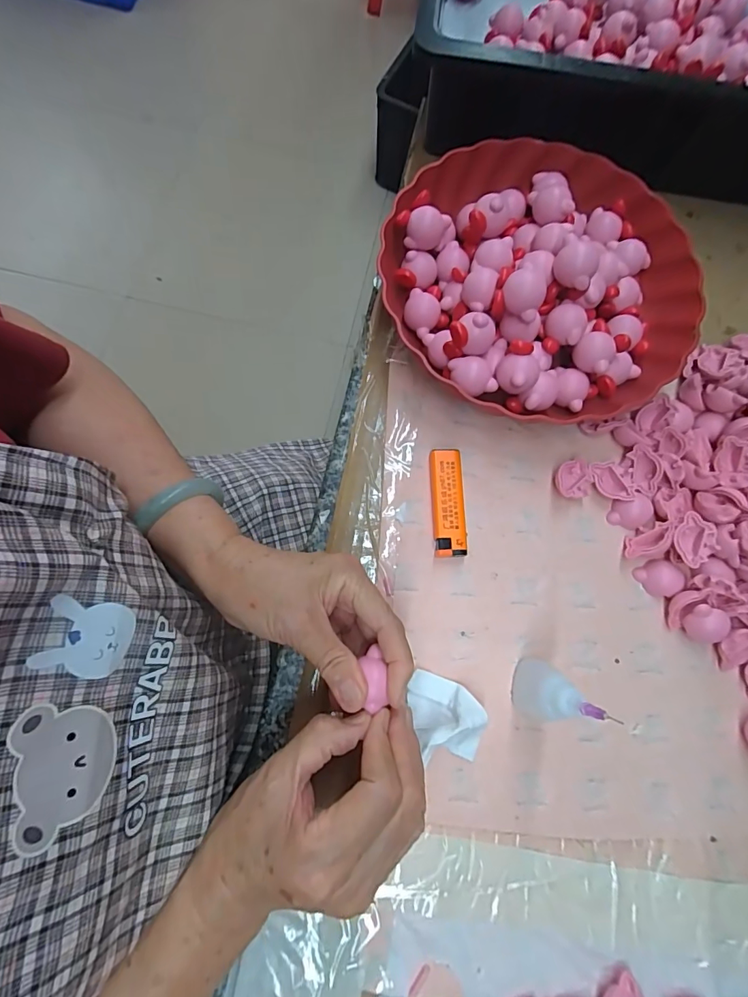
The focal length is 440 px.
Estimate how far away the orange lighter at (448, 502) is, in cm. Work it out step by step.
Opposite edges: (445, 449), (451, 556)
Real size ~ 8.1 cm
Size in the image = sqrt((451 - 445)**2 + (556 - 449)**2) = 107 px
Depth = focal length * real size / size in the image = 440 * 8.1 / 107 = 33.3 cm
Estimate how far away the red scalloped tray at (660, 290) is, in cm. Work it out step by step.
Opposite edges: (380, 280), (703, 280)
Real size ~ 25.7 cm
Size in the image = 703 - 380 = 323 px
Depth = focal length * real size / size in the image = 440 * 25.7 / 323 = 35.0 cm
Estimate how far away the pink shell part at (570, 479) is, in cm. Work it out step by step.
Opposite edges: (553, 480), (593, 480)
Real size ~ 3.1 cm
Size in the image = 593 - 553 = 40 px
Depth = focal length * real size / size in the image = 440 * 3.1 / 40 = 34.1 cm
